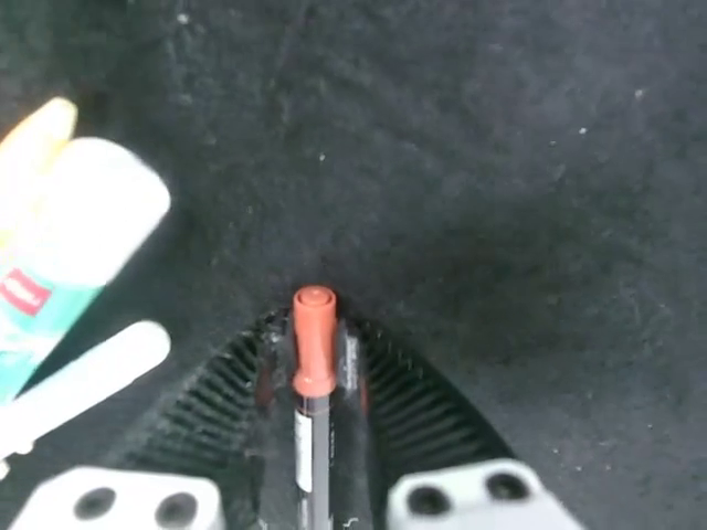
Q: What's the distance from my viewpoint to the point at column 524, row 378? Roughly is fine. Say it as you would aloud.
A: twelve centimetres
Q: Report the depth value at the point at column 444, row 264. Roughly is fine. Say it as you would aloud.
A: eleven centimetres
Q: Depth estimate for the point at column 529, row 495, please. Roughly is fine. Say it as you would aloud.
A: eight centimetres
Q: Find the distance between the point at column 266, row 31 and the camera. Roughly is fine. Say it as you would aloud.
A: nine centimetres
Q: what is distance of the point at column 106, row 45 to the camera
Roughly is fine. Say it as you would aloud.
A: nine centimetres
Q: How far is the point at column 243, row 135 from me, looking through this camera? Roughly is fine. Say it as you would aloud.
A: ten centimetres
